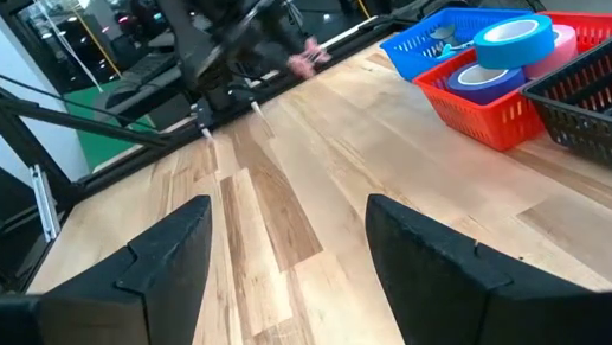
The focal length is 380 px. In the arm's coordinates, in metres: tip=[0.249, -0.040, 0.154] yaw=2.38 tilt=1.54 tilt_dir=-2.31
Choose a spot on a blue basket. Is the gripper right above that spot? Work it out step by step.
Blue basket: at (412, 58)
Going straight down, the gripper lands: below the picture
Error right in the picture ≈ 0.149 m
Error up in the picture ≈ 0.390 m
Picture right, in the arm's axes = (cos(yaw), sin(yaw)) = (cos(2.38), sin(2.38)) = (-0.724, 0.690)
Picture up, in the arm's axes = (-sin(yaw), cos(yaw)) = (-0.690, -0.724)
Move = error right * picture right + error up * picture up = 0.149 * (-0.724, 0.690) + 0.390 * (-0.690, -0.724) = (-0.377, -0.180) m
New position = tip + move = (0.249, -0.040) + (-0.377, -0.180) = (-0.128, -0.220) m
Length of the move = sqrt((-0.377)^2 + (-0.180)^2) = 0.418 m
Lined up (within 0.02 m)? 0.418 >= 0.02, so no
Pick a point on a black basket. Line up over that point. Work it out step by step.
Black basket: at (580, 96)
Going straight down, the gripper lands: below the picture
Error right in the picture ≈ 0.207 m
Error up in the picture ≈ 0.199 m
Picture right, in the arm's axes = (cos(yaw), sin(yaw)) = (cos(2.38), sin(2.38)) = (-0.724, 0.690)
Picture up, in the arm's axes = (-sin(yaw), cos(yaw)) = (-0.690, -0.724)
Move = error right * picture right + error up * picture up = 0.207 * (-0.724, 0.690) + 0.199 * (-0.690, -0.724) = (-0.287, -0.001) m
New position = tip + move = (0.249, -0.040) + (-0.287, -0.001) = (-0.038, -0.041) m
Length of the move = sqrt((-0.287)^2 + (-0.001)^2) = 0.287 m
Lined up to begin with (within 0.02 m)? 0.287 >= 0.02, so no
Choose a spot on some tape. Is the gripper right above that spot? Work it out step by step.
Tape: at (515, 42)
Going straight down, the gripper lands: below the picture
Error right in the picture ≈ 0.193 m
Error up in the picture ≈ 0.244 m
Picture right, in the arm's axes = (cos(yaw), sin(yaw)) = (cos(2.38), sin(2.38)) = (-0.724, 0.690)
Picture up, in the arm's axes = (-sin(yaw), cos(yaw)) = (-0.690, -0.724)
Move = error right * picture right + error up * picture up = 0.193 * (-0.724, 0.690) + 0.244 * (-0.690, -0.724) = (-0.308, -0.043) m
New position = tip + move = (0.249, -0.040) + (-0.308, -0.043) = (-0.059, -0.083) m
Length of the move = sqrt((-0.308)^2 + (-0.043)^2) = 0.311 m
Lined up (within 0.02 m)? 0.311 >= 0.02, so no
